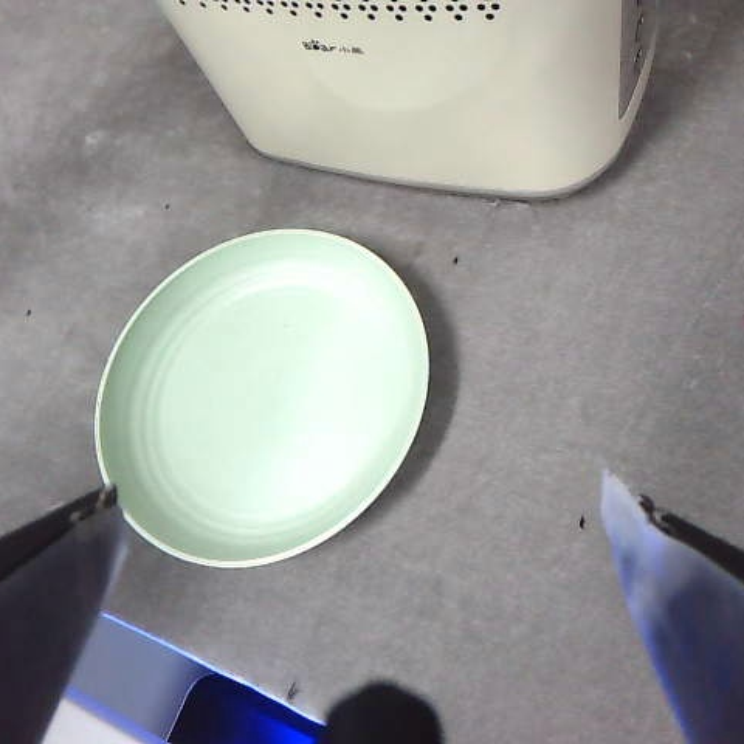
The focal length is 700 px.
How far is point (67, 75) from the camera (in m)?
0.580
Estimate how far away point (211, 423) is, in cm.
40.6
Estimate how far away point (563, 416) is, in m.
0.357
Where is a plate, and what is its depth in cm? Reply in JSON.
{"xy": [262, 396], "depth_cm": 40.2}
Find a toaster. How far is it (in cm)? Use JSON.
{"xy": [510, 96], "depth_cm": 32.3}
